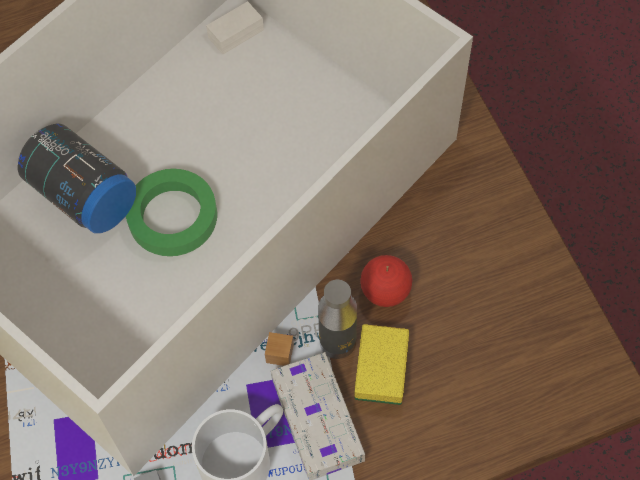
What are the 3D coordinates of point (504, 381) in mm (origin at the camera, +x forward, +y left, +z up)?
(1367, -219, -168)

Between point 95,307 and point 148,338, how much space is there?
8.0cm

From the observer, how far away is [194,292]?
1423mm

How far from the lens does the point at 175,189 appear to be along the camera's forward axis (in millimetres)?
1487

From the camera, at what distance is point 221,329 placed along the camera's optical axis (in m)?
1.256

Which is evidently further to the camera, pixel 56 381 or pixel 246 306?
pixel 246 306

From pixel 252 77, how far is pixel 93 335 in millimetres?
421

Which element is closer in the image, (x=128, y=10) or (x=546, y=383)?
(x=546, y=383)

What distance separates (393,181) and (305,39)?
11.45 inches

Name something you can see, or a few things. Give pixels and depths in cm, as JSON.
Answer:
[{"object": "box", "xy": [317, 416], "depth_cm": 131.9}, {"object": "jar", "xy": [76, 178], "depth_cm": 138.3}]

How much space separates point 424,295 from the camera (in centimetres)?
142.0

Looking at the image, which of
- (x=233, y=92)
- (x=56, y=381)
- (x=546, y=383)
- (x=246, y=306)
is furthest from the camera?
(x=233, y=92)

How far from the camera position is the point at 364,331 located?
1369mm

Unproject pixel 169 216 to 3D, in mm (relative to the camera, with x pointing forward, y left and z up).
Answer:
(1473, 193, 30)

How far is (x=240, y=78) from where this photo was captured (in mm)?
1570

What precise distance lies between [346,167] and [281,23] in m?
0.424

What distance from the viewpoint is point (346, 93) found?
5.103ft

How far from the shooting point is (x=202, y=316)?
1.188m
